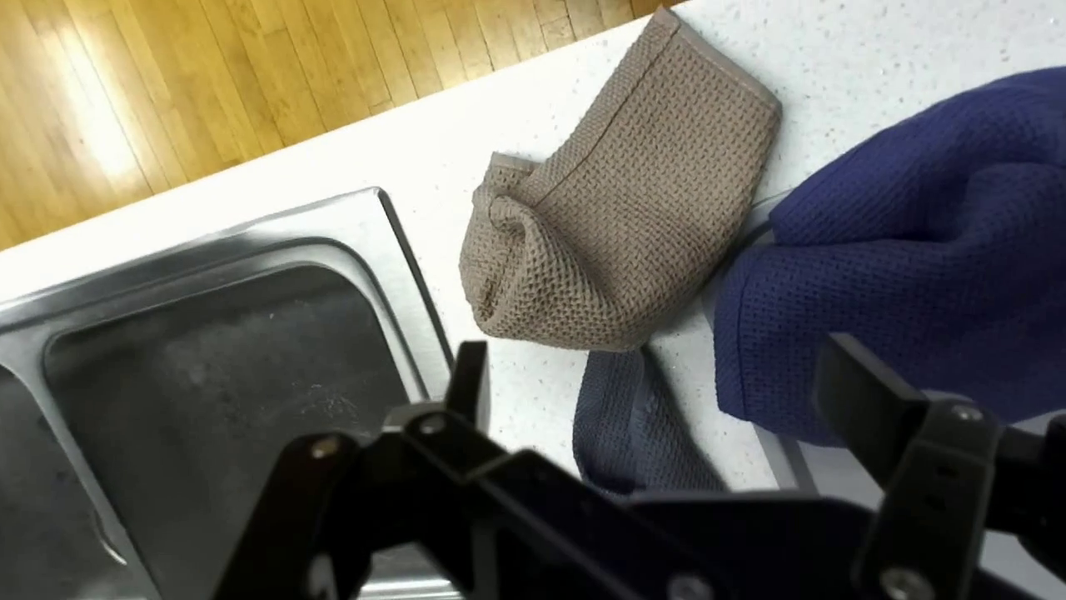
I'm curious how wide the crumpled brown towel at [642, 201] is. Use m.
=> 0.118
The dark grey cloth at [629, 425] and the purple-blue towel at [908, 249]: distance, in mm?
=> 197
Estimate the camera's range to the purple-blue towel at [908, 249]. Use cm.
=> 27.1
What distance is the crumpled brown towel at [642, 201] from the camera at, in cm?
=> 34.7
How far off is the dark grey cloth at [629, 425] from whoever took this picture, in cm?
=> 39.9
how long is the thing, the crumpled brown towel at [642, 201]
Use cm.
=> 19.5
